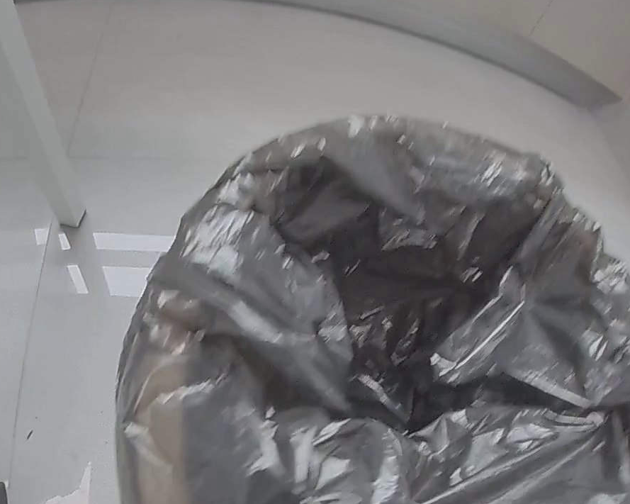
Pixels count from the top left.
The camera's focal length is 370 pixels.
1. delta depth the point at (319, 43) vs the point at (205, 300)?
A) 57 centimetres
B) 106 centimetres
A)
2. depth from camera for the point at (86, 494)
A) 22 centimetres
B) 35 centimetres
A)
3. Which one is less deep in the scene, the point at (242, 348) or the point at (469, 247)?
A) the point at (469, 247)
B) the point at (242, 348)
B)
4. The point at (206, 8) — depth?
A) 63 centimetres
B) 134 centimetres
A)
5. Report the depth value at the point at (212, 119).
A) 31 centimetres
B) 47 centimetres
B)
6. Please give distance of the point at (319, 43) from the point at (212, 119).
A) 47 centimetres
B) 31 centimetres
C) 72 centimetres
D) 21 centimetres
B)
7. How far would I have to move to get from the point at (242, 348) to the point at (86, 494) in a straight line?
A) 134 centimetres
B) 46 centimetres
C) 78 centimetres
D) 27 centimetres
D)
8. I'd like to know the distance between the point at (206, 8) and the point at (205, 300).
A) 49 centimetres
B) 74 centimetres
B)
